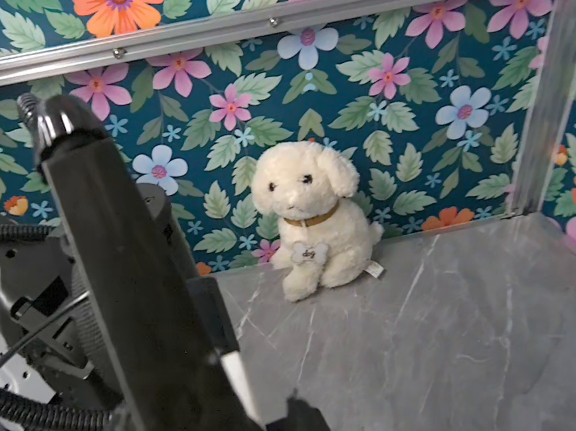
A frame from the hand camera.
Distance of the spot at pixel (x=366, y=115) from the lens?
Approximately 728 millimetres

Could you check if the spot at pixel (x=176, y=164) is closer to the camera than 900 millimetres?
Yep

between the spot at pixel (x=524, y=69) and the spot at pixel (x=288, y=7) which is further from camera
The spot at pixel (x=524, y=69)

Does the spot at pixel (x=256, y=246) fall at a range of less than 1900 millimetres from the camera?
Yep

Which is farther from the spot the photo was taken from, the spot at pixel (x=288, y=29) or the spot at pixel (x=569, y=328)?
The spot at pixel (x=569, y=328)

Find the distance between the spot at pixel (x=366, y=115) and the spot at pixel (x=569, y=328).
Approximately 375 millimetres

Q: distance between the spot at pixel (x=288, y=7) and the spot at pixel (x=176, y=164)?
Approximately 271 millimetres

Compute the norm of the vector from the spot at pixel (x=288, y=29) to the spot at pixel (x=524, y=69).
Approximately 387 millimetres

